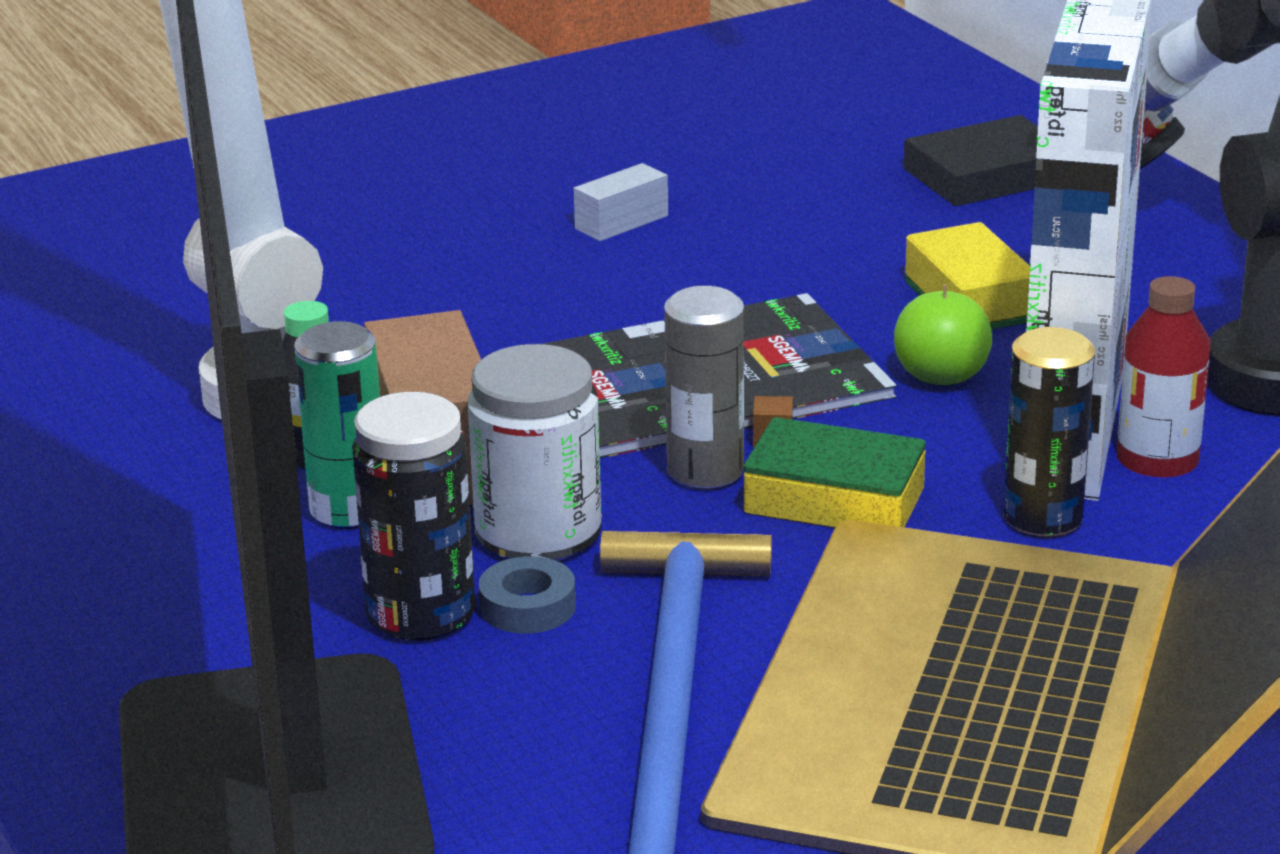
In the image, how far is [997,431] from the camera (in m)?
1.929

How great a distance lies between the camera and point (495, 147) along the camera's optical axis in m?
2.384

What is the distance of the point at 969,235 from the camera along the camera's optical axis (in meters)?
2.115

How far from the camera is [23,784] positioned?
1.588 metres

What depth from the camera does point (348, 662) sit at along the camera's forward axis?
5.491 ft

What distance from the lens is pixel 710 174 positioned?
2325 millimetres

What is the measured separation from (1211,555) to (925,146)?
0.710 metres

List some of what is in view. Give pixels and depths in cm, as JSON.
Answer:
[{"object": "bottle", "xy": [1164, 384], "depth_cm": 183.3}, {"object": "block", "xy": [621, 201], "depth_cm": 221.3}]

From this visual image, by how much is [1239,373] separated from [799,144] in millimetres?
567

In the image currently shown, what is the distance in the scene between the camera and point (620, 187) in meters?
2.217

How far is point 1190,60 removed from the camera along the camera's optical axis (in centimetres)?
208.4

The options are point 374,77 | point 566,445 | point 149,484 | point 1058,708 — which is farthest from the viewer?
point 374,77

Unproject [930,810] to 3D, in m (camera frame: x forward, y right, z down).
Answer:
(1.529, 0.163, 0.216)

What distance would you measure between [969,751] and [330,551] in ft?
1.542

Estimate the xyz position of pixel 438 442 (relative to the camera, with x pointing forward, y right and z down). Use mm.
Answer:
(1645, -122, 9)

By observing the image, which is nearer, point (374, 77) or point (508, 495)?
point (508, 495)

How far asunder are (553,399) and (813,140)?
2.385 ft

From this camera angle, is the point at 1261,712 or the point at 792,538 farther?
the point at 792,538
